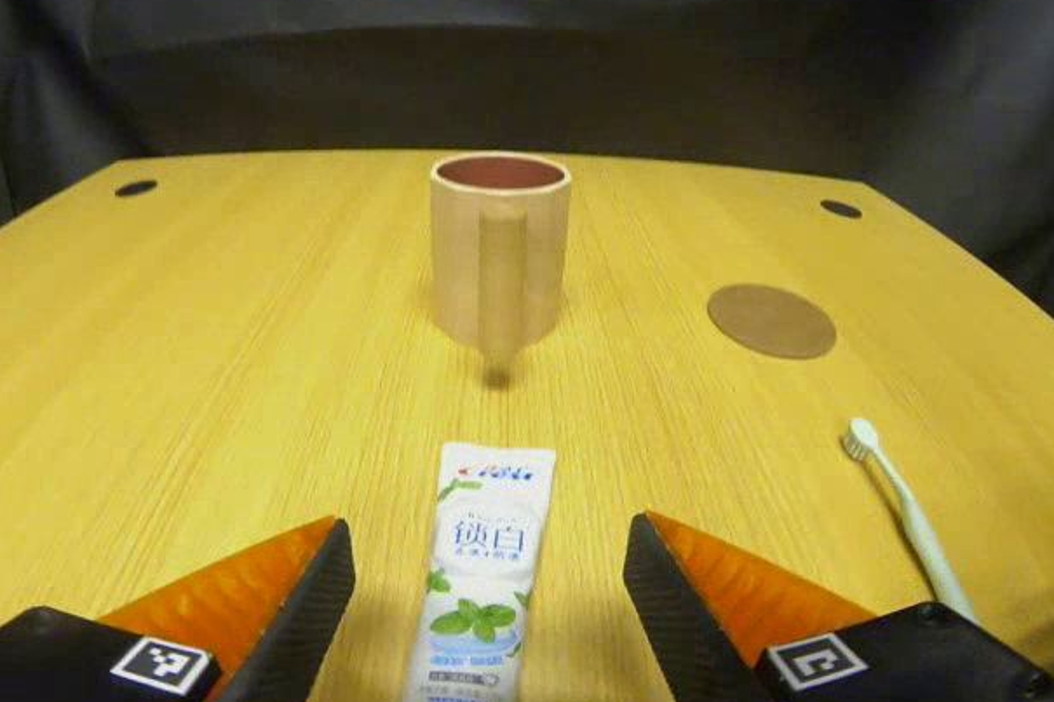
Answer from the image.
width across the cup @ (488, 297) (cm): 6.6
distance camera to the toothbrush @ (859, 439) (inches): 8.8
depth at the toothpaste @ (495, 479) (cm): 21.1
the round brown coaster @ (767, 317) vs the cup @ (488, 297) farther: round brown coaster
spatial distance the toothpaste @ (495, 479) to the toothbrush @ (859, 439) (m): 0.178
